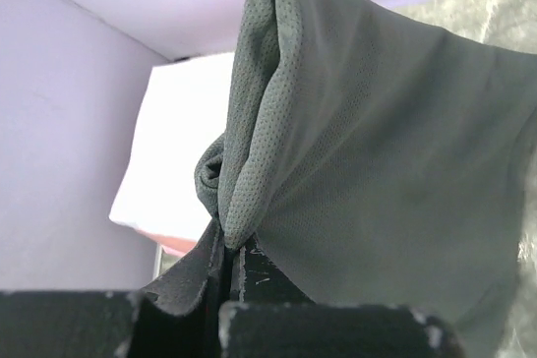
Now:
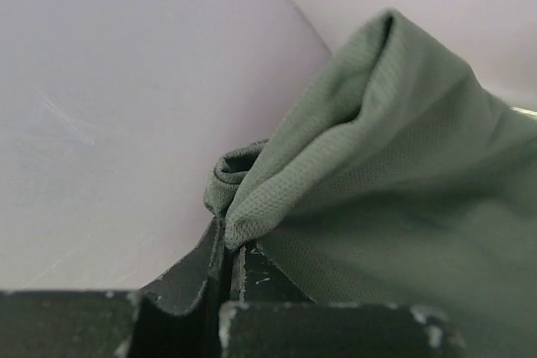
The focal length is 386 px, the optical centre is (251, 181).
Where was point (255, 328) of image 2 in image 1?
on the gripper
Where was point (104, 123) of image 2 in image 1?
[7, 122]
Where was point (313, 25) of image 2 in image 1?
[138, 40]
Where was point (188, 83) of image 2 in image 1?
[58, 90]
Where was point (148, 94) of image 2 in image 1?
[31, 101]
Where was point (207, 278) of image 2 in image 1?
on the gripper
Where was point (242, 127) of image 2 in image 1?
[111, 115]
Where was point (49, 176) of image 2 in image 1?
out of view
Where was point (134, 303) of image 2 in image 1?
on the gripper
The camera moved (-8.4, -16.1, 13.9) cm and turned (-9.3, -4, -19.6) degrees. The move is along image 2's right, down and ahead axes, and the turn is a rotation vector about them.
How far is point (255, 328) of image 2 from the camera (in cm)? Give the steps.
In image 1: it moves with the camera, so can't triangulate
Depth by eye ≈ 3.2 cm
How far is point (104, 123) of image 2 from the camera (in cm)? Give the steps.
In image 1: (7, 122)
Lens distortion: small
Without the rotation = (7, 122) rotated by (9.3, 4, 19.6) degrees = (75, -16)
Parallax in y = -16 - 123 = -139 px
Pixels from centre = -16 - 181 = -197 px
Depth = (focal length · move down - pixels from centre · move ahead) / parallax = (386 · (-16.1) - (-197) · 13.9) / (-139) = (-6214.6 - (-2738.3)) / (-139) = -3476.3 / (-139) = 25.0 cm
